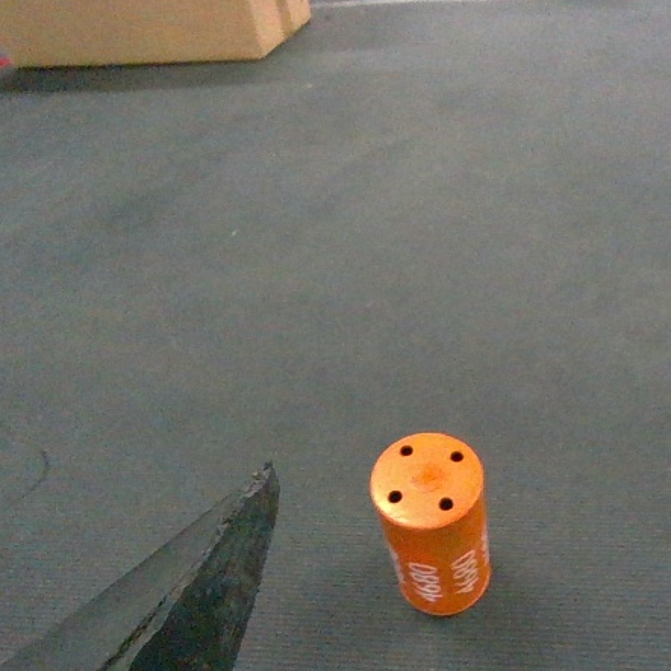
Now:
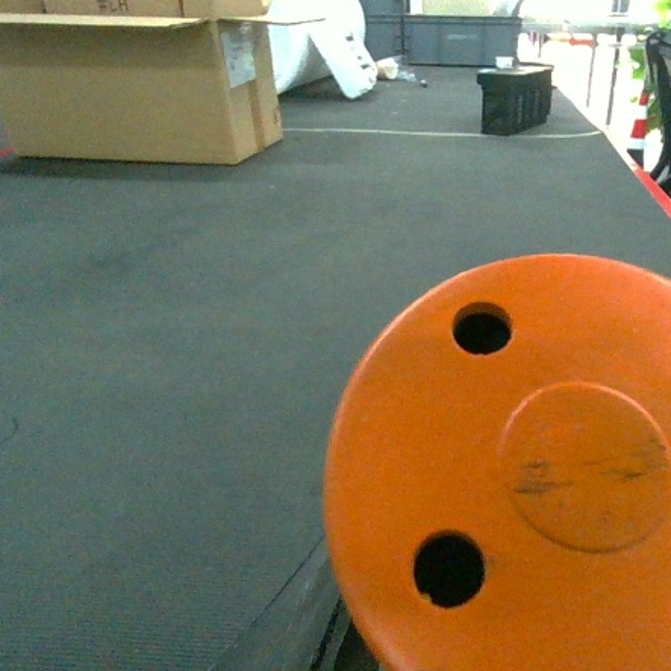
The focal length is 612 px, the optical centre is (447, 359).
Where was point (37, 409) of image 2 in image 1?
[67, 437]
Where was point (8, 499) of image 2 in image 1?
[43, 586]
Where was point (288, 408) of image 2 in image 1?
[381, 422]
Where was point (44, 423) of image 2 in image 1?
[78, 459]
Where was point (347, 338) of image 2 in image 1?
[438, 304]
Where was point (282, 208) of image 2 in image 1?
[326, 115]
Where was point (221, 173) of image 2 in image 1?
[247, 72]
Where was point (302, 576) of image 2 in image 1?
on the gripper
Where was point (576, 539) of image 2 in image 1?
moved
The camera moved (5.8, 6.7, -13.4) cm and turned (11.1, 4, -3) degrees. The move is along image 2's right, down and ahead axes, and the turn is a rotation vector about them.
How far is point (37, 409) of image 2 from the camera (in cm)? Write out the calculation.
In image 1: (67, 437)
Lens distortion: small
Corrected for the turn = (67, 437) rotated by (-11.1, -4, 3) degrees = (-21, 546)
Disparity in y = 546 - 409 = 137 px
Pixels from centre = 546 - 359 = 187 px
Depth = (focal length · move down - pixels from centre · move ahead) / disparity = (612 · 6.7 - 187 · (-13.4)) / 137 = (4100.4 - (-2505.8)) / 137 = 6606.2 / 137 = 48.2 cm
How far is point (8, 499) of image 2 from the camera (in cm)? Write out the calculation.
In image 1: (43, 586)
Lens distortion: small
Corrected for the turn = (43, 586) rotated by (-11.1, -4, 3) degrees = (-83, 724)
Disparity in y = 724 - 499 = 225 px
Pixels from centre = 724 - 359 = 365 px
Depth = (focal length · move down - pixels from centre · move ahead) / disparity = (612 · 6.7 - 365 · (-13.4)) / 225 = (4100.4 - (-4891)) / 225 = 8991.4 / 225 = 40.0 cm
